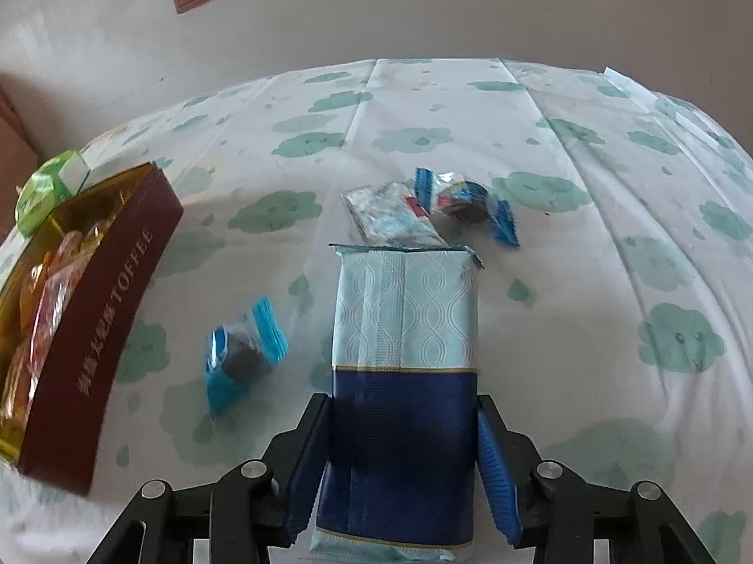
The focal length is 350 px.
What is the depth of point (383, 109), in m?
0.302
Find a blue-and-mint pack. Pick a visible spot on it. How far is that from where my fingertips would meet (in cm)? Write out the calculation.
Where the fingertips would meet: at (402, 408), depth ~ 12.9 cm
Blue-and-mint pack: at (396, 492), depth ~ 10.1 cm
Forward = object depth - fingertip depth = 10.1 - 12.9 = -2.8 cm
Right of the fingertips ~ -0.2 cm
Down from the fingertips ~ 2.1 cm
Straight-line distance = sqrt(forward**2 + right**2 + down**2) = sqrt((-2.8)**2 + (-0.2)**2 + 2.1**2) = 3.5 cm
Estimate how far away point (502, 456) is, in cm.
8.3
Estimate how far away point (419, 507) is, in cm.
9.8
